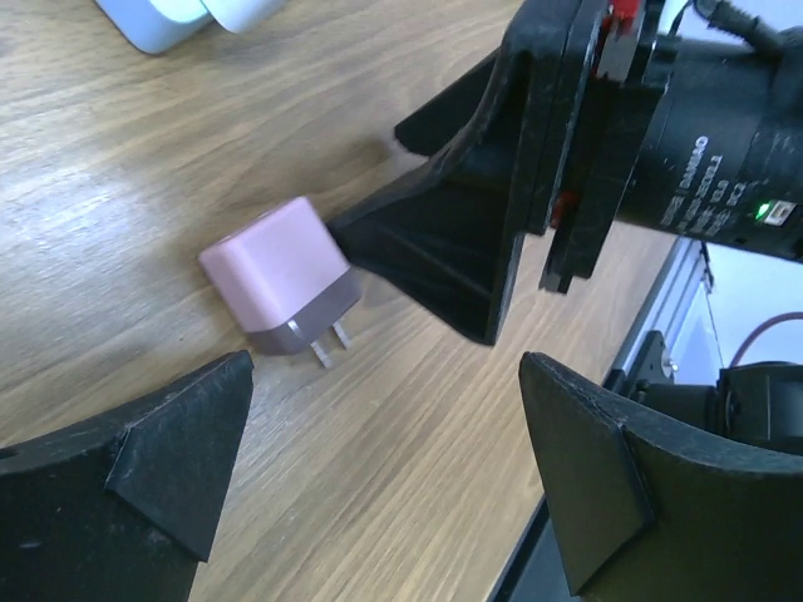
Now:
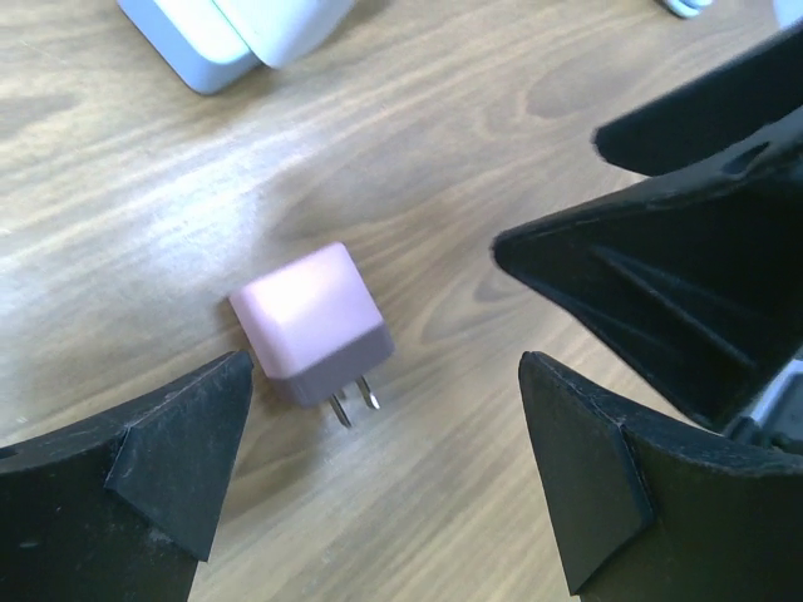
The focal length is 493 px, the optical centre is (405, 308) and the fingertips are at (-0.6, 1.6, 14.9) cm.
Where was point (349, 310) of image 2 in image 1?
[319, 260]
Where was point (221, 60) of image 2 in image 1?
[179, 19]
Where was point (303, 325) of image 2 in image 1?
[276, 281]
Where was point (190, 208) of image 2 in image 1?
[141, 172]
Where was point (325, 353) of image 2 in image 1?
[299, 306]
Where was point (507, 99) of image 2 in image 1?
[427, 83]
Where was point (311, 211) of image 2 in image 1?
[260, 180]
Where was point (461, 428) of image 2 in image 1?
[402, 386]
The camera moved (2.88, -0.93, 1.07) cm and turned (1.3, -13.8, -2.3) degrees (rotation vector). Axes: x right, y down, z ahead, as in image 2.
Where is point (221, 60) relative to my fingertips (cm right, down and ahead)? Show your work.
Match in image 1: (179, 19)
Lens distortion: small
Without the rotation = (179, 19) rotated by (-1.3, 13.8, 2.3) degrees = (323, 48)
Parallax in x = 323 - 221 = 102 px
Pixels from centre = 323 - 405 = -82 px
Depth = (focal length * move right - pixels from centre * move ahead) / parallax = (493 * 2.88 - (-82) * 1.07) / 102 = (1419.84 - (-87.74)) / 102 = 1507.58 / 102 = 14.8 cm
Right of the camera = (x - centre x) * depth / focal length = (221 - 405) * 14.8 / 493 = -5.5 cm
Down from the camera = (y - centre y) * depth / focal length = (60 - 308) * 14.8 / 493 = -7.4 cm
Offset = (right, down, depth) - fingertips = (-5.5, -7.4, 14.8) - (-0.6, 1.6, 14.9) = (-4.9, -9.0, -0.1) cm
Between the fingers? no
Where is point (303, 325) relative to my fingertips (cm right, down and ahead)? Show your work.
Match in image 1: (276, 281)
Lens distortion: small
Without the rotation = (276, 281) rotated by (-1.3, 13.8, 2.3) degrees = (399, 290)
Parallax in x = 399 - 303 = 96 px
Pixels from centre = 399 - 405 = -6 px
Depth = (focal length * move right - pixels from centre * move ahead) / parallax = (493 * 2.88 - (-6) * 1.07) / 96 = (1419.84 - (-6.42)) / 96 = 1426.26 / 96 = 14.9 cm
Right of the camera = (x - centre x) * depth / focal length = (303 - 405) * 14.9 / 493 = -3.1 cm
Down from the camera = (y - centre y) * depth / focal length = (325 - 308) * 14.9 / 493 = 0.5 cm
Offset = (right, down, depth) - fingertips = (-3.1, 0.5, 14.9) - (-0.6, 1.6, 14.9) = (-2.5, -1.1, 0.0) cm
Between the fingers? maybe
